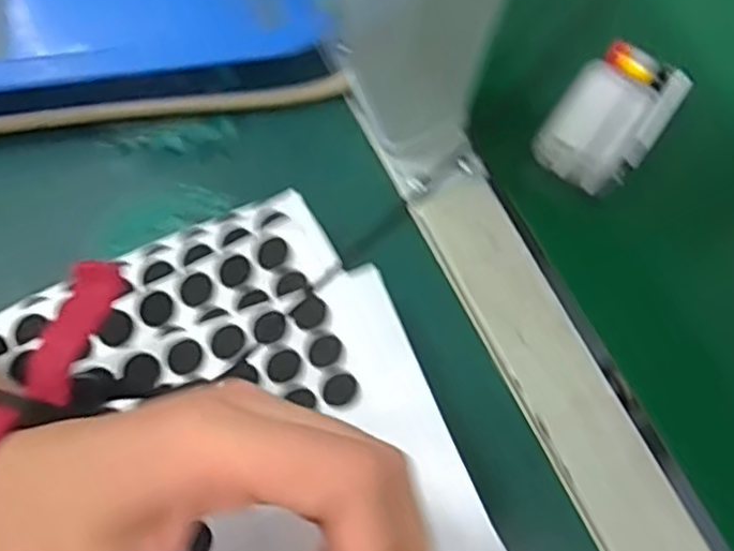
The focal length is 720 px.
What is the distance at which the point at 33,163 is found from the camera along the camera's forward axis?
0.34 metres

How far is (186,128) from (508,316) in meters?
0.17

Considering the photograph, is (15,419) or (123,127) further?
(123,127)

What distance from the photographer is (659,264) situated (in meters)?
0.79

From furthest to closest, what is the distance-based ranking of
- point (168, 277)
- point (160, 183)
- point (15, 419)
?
point (160, 183), point (168, 277), point (15, 419)

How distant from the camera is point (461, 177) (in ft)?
1.14

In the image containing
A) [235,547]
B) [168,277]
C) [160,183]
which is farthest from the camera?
[160,183]

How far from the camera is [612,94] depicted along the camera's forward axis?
35.1 cm

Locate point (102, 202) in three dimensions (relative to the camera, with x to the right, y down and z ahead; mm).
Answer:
(-120, -33, 334)

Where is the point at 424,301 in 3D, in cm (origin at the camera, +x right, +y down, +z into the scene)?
(2.6, 1.2, 32.9)

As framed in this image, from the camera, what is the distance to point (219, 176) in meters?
0.34

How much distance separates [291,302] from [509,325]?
99mm

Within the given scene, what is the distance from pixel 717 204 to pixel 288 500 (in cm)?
75.4

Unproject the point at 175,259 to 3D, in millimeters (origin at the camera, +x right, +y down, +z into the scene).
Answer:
(-77, -6, 294)

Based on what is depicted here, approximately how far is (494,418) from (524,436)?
15 millimetres

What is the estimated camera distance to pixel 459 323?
32.4 centimetres

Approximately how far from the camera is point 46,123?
1.119ft

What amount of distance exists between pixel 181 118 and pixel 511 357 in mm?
190

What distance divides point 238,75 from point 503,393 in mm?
198

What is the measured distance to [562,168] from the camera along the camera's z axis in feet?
1.13

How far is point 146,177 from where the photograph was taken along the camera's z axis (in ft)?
1.11

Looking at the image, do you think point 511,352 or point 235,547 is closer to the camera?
point 235,547
